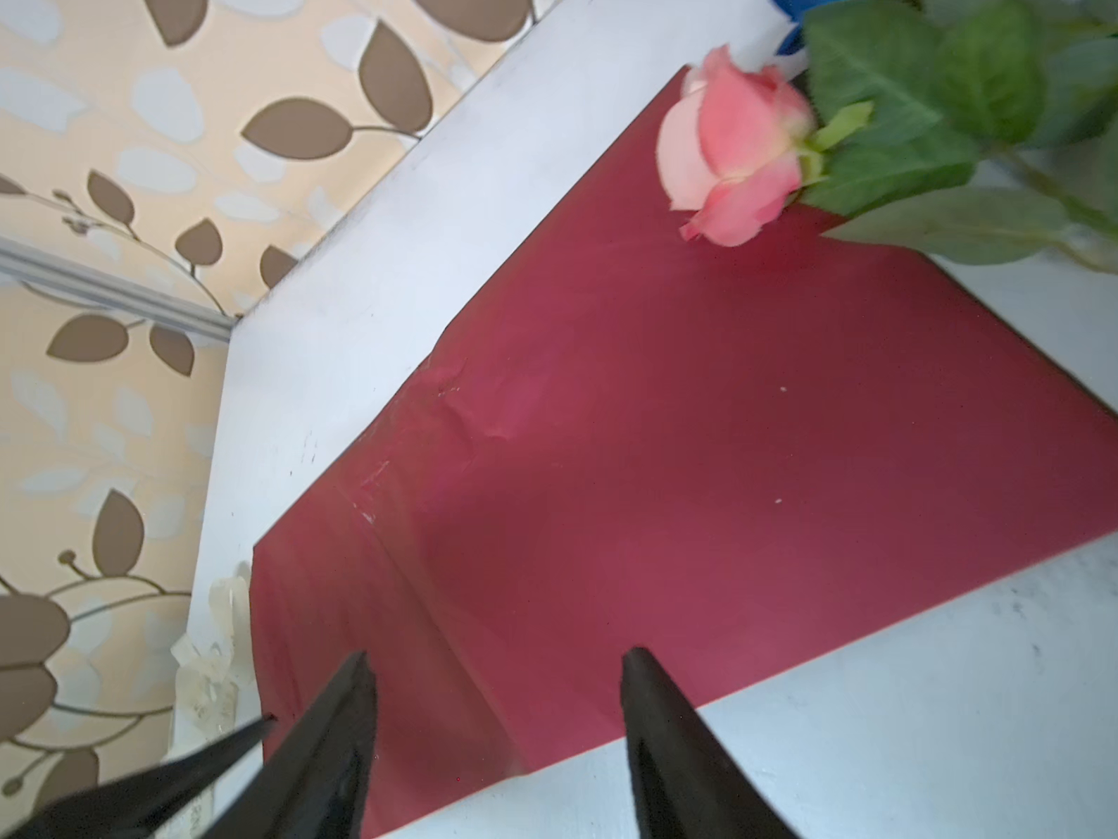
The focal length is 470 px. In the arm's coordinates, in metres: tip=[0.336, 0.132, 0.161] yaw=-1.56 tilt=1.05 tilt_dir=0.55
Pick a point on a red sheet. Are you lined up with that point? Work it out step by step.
Red sheet: at (706, 453)
Where the gripper would land if it went straight down: (728, 634)
Gap right in the image ~ 0.004 m
Gap up in the image ~ 0.072 m
Image right, in the arm's axes = (cos(yaw), sin(yaw)) = (cos(-1.56), sin(-1.56)) = (0.011, -1.000)
Image up, in the arm's axes = (-sin(yaw), cos(yaw)) = (1.000, 0.011)
Move = gap right * image right + gap up * image up = 0.004 * (0.011, -1.000) + 0.072 * (1.000, 0.011) = (0.072, -0.003) m
New position = tip + move = (0.336, 0.132) + (0.072, -0.003) = (0.408, 0.129) m
Length of the move = sqrt(0.072**2 + (-0.003)**2) = 0.072 m
Lined up (within 0.02 m)? 0.072 >= 0.02, so no
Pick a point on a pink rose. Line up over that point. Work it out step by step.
Pink rose: at (730, 171)
Where the gripper would land if it went straight down: (728, 634)
Gap right in the image ~ 0.045 m
Gap up in the image ~ 0.175 m
Image right, in the arm's axes = (cos(yaw), sin(yaw)) = (cos(-1.56), sin(-1.56)) = (0.011, -1.000)
Image up, in the arm's axes = (-sin(yaw), cos(yaw)) = (1.000, 0.011)
Move = gap right * image right + gap up * image up = 0.045 * (0.011, -1.000) + 0.175 * (1.000, 0.011) = (0.175, -0.043) m
New position = tip + move = (0.336, 0.132) + (0.175, -0.043) = (0.511, 0.089) m
Length of the move = sqrt(0.175**2 + (-0.043)**2) = 0.180 m
Lined up already (within 0.02 m)? 0.180 >= 0.02, so no
